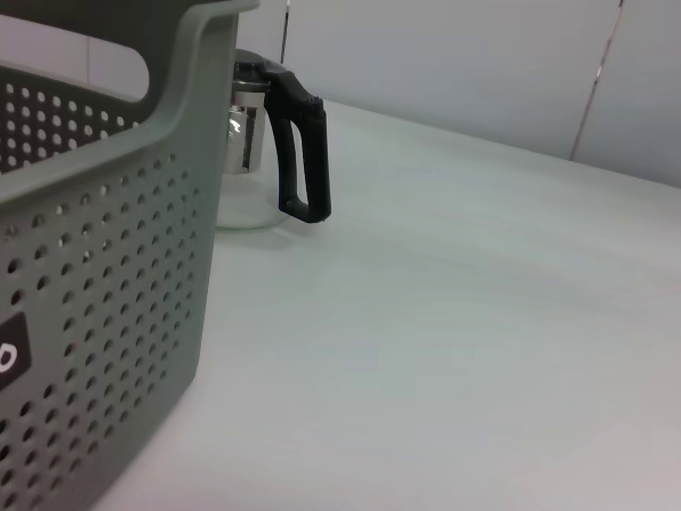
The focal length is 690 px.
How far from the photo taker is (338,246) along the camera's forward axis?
1.749 feet

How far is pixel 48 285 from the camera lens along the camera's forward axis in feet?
0.698

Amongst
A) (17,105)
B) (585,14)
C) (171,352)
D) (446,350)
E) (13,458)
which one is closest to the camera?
(13,458)

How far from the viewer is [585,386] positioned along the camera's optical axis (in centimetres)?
41.9

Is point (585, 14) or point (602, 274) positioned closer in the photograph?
point (602, 274)

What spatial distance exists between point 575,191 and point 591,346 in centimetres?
30.9

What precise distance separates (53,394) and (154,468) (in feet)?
0.309

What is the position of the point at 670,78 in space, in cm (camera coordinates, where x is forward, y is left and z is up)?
(80.2, -37.3, 20.1)

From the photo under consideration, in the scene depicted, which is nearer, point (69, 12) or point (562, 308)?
point (69, 12)

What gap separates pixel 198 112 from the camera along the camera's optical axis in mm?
268

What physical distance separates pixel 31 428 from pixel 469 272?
365 millimetres

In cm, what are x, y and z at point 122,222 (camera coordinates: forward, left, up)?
(24.2, 7.5, 1.1)

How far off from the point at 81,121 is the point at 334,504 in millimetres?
228

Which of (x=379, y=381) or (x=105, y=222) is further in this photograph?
(x=379, y=381)

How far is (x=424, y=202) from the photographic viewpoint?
25.20 inches

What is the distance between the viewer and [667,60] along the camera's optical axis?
2.609ft

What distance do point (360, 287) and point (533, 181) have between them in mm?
338

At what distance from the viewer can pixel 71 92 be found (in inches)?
13.98

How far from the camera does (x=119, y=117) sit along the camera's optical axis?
1.155ft

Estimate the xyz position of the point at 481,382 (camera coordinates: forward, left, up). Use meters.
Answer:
(0.405, -0.082, -0.074)

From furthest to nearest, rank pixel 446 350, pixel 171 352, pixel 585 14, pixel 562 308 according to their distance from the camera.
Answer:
pixel 585 14, pixel 562 308, pixel 446 350, pixel 171 352

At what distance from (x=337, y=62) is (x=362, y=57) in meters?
0.033

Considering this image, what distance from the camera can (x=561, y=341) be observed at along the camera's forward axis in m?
0.462
